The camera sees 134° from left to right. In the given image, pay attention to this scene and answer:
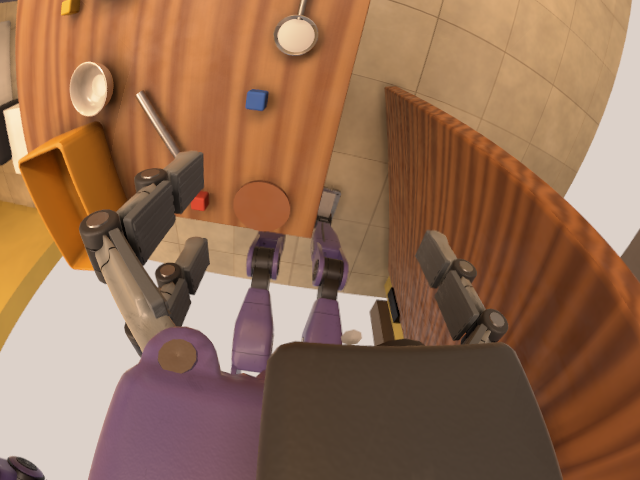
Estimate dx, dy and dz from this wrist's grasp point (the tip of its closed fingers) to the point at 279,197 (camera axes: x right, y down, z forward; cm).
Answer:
(-5.3, -5.1, 21.2)

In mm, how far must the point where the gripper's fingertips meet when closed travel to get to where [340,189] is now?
1038

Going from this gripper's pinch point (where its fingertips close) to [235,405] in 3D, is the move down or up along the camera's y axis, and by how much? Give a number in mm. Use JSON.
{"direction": "down", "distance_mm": 32}

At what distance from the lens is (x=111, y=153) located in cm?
31.6

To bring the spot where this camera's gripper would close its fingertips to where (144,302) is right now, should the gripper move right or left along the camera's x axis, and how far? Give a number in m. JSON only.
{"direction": "left", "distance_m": 0.038}

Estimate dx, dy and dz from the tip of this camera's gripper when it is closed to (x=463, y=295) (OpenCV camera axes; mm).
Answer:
(68, 32, -42)

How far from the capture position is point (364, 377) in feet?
0.07

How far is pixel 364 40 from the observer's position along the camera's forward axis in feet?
2.56

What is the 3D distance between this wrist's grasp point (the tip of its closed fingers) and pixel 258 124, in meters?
0.22

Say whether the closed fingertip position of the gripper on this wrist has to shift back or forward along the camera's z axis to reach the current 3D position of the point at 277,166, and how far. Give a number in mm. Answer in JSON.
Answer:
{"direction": "forward", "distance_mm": 190}

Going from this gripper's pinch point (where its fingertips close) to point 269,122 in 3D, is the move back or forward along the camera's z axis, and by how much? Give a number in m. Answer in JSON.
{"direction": "forward", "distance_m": 0.153}

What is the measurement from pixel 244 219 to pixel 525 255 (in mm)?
379

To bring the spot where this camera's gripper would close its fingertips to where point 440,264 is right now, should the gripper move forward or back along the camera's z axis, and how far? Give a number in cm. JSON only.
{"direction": "back", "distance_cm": 1.9}

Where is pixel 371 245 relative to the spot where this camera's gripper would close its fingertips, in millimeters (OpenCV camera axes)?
(261, 34, 1208)

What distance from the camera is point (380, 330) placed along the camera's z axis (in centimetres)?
146.7

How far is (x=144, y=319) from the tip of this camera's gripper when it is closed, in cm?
11.2

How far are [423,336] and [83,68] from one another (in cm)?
100.2

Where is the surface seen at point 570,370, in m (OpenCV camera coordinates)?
(0.248, 0.129, 0.168)

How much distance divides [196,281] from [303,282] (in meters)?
1.41

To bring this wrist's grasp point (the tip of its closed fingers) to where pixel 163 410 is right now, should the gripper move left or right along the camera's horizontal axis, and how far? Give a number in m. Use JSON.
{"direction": "left", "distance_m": 0.022}
